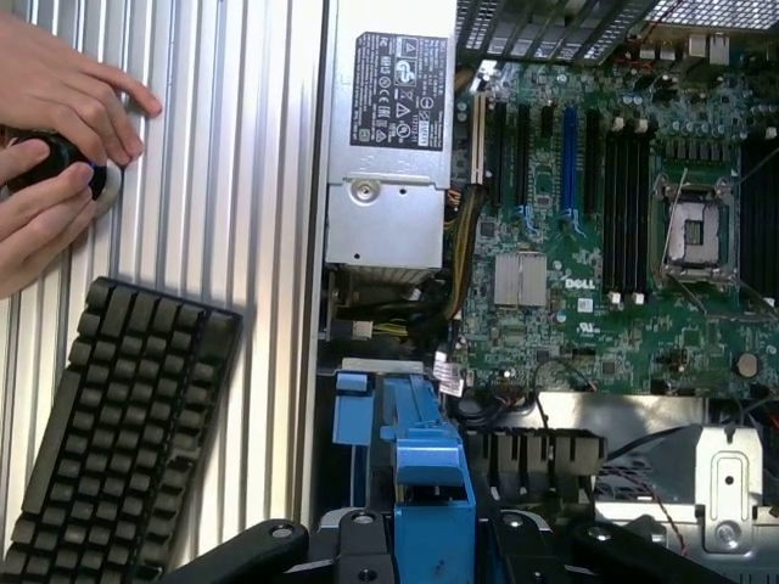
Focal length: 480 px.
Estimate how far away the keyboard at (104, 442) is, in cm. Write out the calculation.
True span ≈ 11.7 cm
Opposite edges: (48, 425), (193, 471)
Span in the image = sqrt((193 - 48)^2 + (471 - 425)^2) = 152 px
Depth = focal length * true span / span in the image = 480 * 11.7 / 152 = 36.9 cm
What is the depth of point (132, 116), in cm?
41.7
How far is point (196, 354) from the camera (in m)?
0.382
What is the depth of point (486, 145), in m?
0.406
